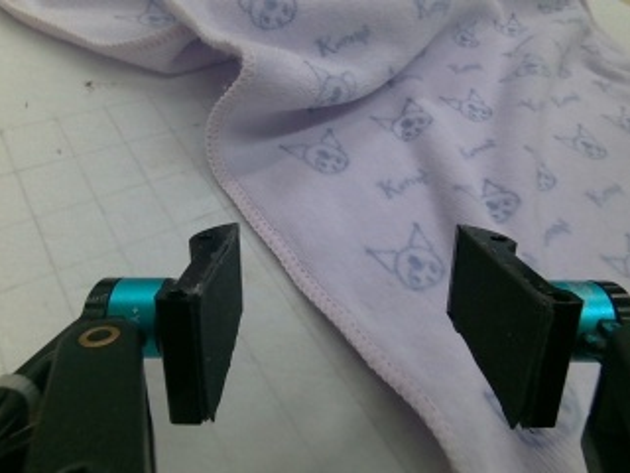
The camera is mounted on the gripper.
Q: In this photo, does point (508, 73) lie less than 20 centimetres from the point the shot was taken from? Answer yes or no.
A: No.
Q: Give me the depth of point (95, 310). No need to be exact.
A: I'd say 7 centimetres.
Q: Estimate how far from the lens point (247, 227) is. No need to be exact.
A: 16 centimetres, roughly.
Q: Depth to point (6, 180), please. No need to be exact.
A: Approximately 15 centimetres.
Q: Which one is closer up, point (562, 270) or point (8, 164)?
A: Closer: point (8, 164)
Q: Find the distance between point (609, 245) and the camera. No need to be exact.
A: I'd say 19 centimetres.
